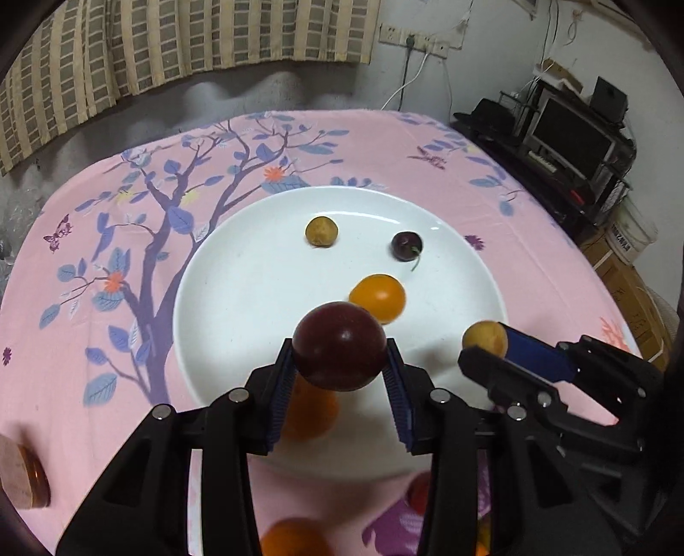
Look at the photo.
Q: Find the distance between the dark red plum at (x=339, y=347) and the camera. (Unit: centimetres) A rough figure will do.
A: Roughly 10 centimetres from the viewpoint.
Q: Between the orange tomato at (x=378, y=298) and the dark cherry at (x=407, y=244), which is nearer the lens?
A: The orange tomato is nearer the lens.
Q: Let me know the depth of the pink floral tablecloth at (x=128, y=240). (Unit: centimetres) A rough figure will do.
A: I'd say 22 centimetres.
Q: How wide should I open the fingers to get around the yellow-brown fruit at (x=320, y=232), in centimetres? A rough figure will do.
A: 3 centimetres
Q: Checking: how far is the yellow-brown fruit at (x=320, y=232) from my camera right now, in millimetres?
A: Roughly 229 millimetres from the viewpoint.
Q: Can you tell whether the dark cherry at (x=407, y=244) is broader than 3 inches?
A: nope
